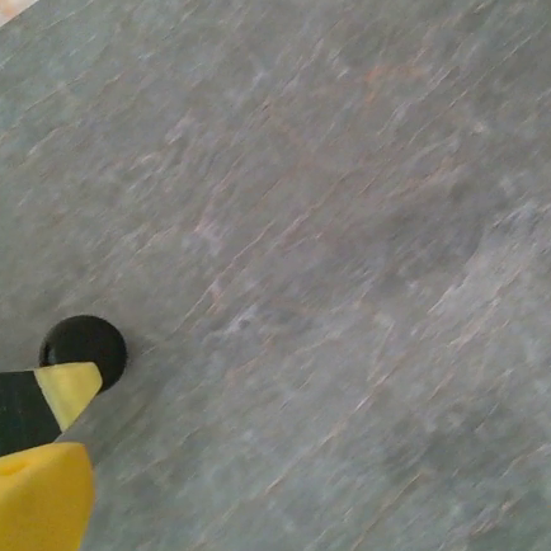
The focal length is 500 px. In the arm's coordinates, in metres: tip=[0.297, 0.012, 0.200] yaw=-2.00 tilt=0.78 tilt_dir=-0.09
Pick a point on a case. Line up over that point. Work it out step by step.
Case: pixel (84, 348)
Spot straight below the gripper: (438, 434)
Error right in the image ≈ -0.201 m
Error up in the image ≈ 0.047 m
Image right, in the arm's axes = (cos(yaw), sin(yaw)) = (cos(-2.00), sin(-2.00)) = (-0.416, -0.909)
Image up, in the arm's axes = (-sin(yaw), cos(yaw)) = (0.909, -0.416)
Move = error right × image right + error up × image up = -0.201 × (-0.416, -0.909) + 0.047 × (0.909, -0.416) = (0.126, 0.163) m
Target = tip + move = (0.297, 0.012) + (0.126, 0.163) = (0.423, 0.175) m
Length of the move = √(0.126² + 0.163²) = 0.206 m
Lined up already (within 0.02 m)? 0.206 ≥ 0.02, so no
